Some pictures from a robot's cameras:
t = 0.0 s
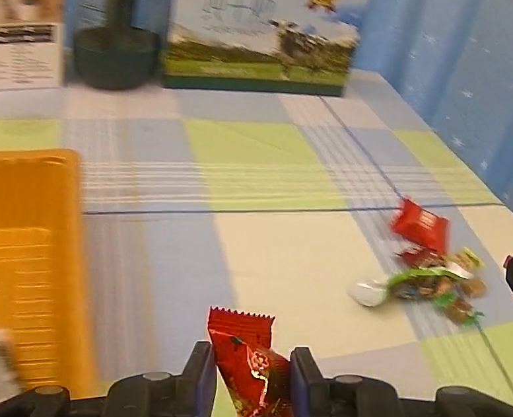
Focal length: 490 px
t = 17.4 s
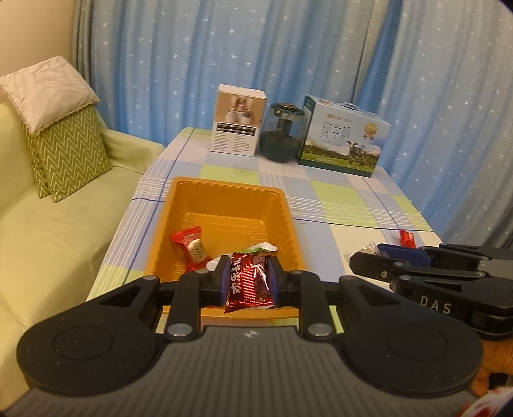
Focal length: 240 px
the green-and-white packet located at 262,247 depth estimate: 39.2 cm.
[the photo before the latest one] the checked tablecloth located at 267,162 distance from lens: 55.9 cm.
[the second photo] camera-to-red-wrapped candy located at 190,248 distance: 34.3 cm.
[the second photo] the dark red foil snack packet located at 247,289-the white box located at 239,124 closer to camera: The dark red foil snack packet.
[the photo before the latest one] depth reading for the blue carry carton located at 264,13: 63.3 cm.
